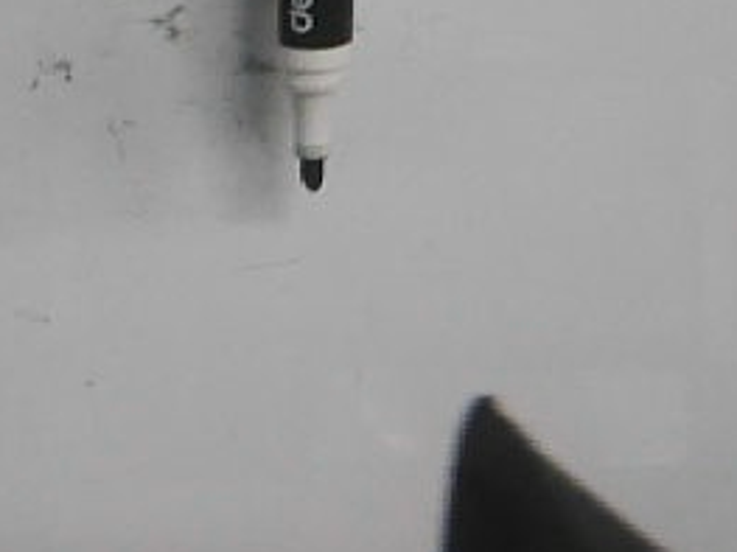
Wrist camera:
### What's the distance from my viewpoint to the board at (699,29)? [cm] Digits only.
28.1

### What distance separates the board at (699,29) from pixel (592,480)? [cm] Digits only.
10.8

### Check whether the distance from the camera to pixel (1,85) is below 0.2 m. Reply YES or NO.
NO

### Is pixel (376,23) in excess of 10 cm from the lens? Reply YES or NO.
YES

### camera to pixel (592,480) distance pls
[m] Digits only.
0.329

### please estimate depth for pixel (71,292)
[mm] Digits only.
290

